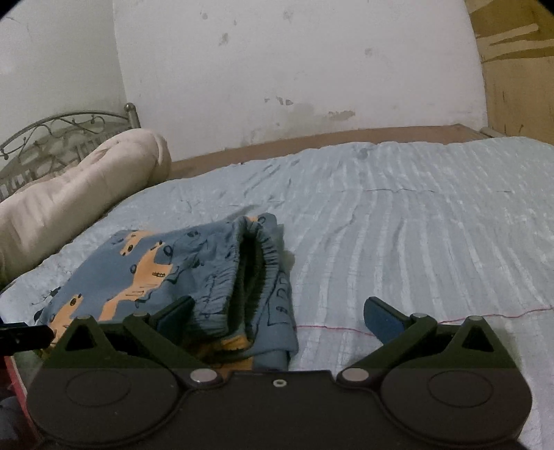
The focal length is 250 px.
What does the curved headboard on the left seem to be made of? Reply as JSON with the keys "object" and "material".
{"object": "headboard", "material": "metal"}

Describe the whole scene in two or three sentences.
A bed with a pale blue-grey cover fills most of the view, with a beige pillow or bolster by a metal headboard on the left. A bunched-up dark blue cloth with an orange pattern lies on the bed, and two black gripper fingers show at the bottom. Behind the bed is a plain, pale wall with some worn marks.

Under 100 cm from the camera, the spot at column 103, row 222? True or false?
true

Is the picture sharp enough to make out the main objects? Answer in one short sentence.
Yes, the main objects are clear enough to make out.

